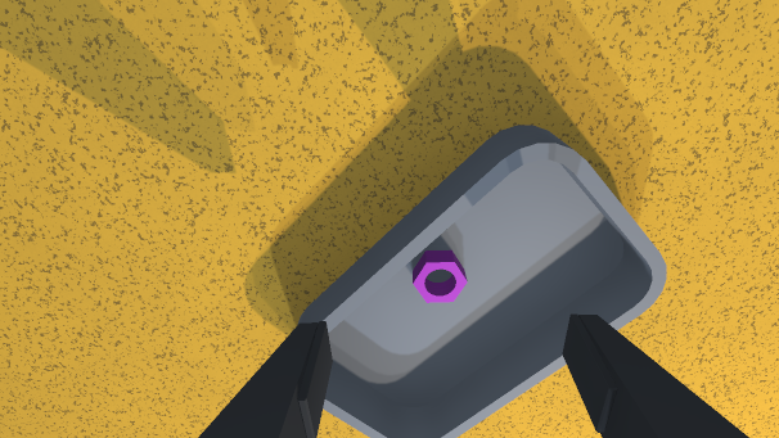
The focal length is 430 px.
the nut at (438, 288) forward distance from tips along the gripper's axis: 0.04 metres
fingertips to the point at (63, 152): Left by 0.14 metres, up by 0.05 metres, forward by 0.05 metres
fingertips → the tray at (505, 303): 0.06 metres
the point at (675, 89) left-right relation to gripper: Right
wrist-cam vertical offset from the tool axis to the point at (675, 89): Up by 0.07 metres
axial distance tip to the point at (675, 89): 0.06 metres
